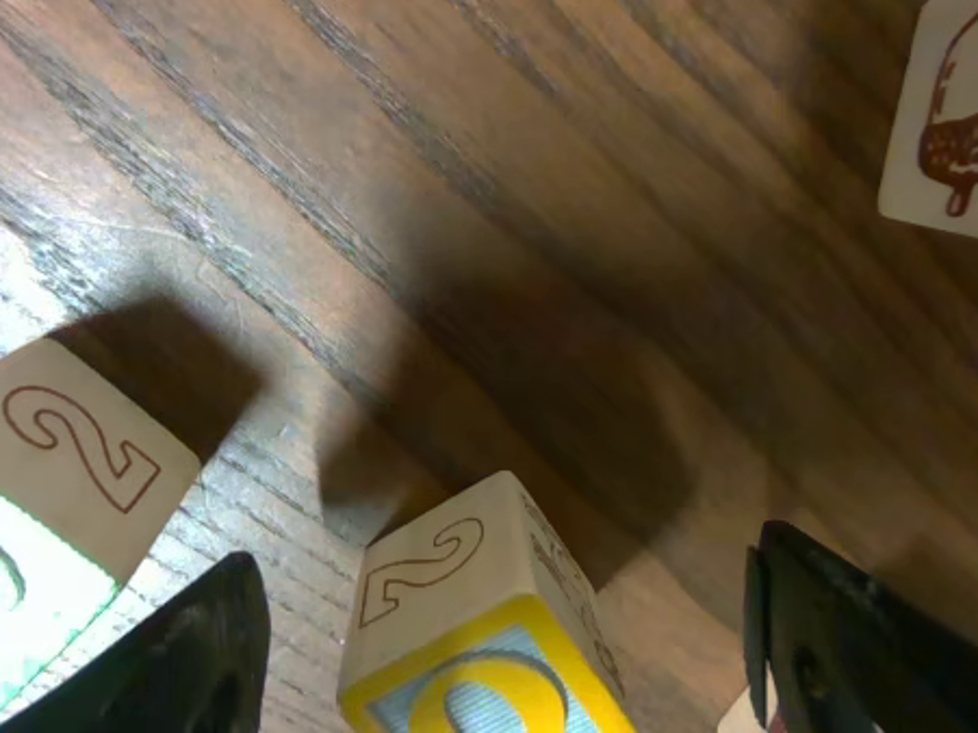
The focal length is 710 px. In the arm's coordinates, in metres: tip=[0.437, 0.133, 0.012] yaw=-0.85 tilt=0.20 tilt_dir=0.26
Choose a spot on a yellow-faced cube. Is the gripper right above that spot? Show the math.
Yellow-faced cube: pixel (478, 653)
Where the gripper would land: (486, 597)
Error right in the image ≈ -0.002 m
Error up in the image ≈ 0.001 m
Image right, in the arm's axes = (cos(yaw), sin(yaw)) = (cos(-0.85), sin(-0.85)) = (0.660, -0.751)
Image up, in the arm's axes = (-sin(yaw), cos(yaw)) = (0.751, 0.660)
Move = error right * image right + error up * image up = -0.002 * (0.660, -0.751) + 0.001 * (0.751, 0.660) = (-0.001, 0.002) m
Goal = tip + move = (0.437, 0.133) + (-0.001, 0.002) = (0.436, 0.135) m
Distance to move = sqrt((-0.001)^2 + 0.002^2) = 0.002 m
Lined up (within 0.02 m)? 0.002 < 0.02, so yes
